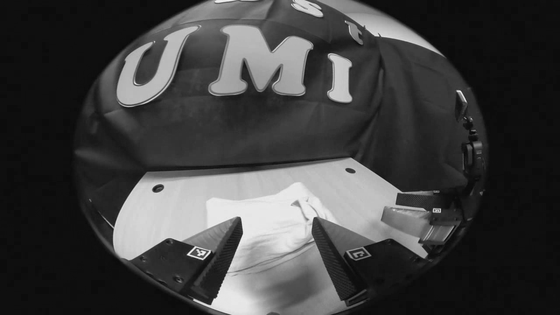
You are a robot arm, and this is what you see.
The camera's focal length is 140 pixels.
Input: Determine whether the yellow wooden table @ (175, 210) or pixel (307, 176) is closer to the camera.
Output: The yellow wooden table @ (175, 210)
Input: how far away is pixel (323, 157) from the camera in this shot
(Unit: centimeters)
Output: 65.1 cm
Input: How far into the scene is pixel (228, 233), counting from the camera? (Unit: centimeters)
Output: 10.3 cm
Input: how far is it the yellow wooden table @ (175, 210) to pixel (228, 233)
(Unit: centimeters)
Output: 35.2 cm
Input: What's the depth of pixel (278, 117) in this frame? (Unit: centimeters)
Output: 45.9 cm
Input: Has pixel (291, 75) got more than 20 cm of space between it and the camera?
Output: Yes
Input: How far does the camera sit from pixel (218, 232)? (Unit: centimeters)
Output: 10.3 cm
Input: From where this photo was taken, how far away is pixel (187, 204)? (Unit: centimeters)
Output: 34.5 cm
